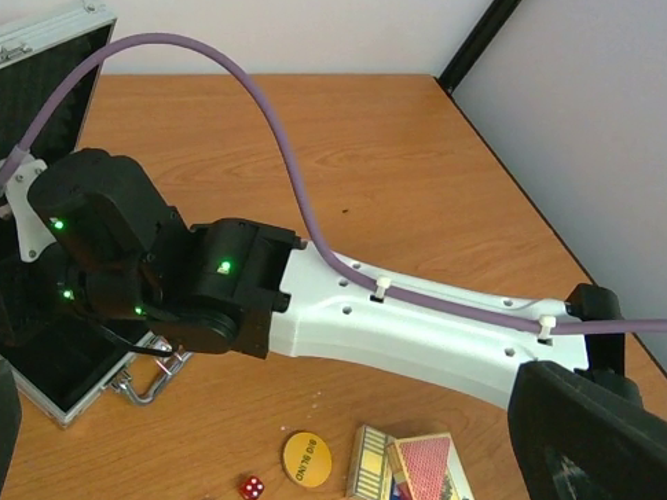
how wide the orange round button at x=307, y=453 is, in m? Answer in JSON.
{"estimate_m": 0.045}
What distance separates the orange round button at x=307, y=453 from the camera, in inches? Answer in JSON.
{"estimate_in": 19.6}
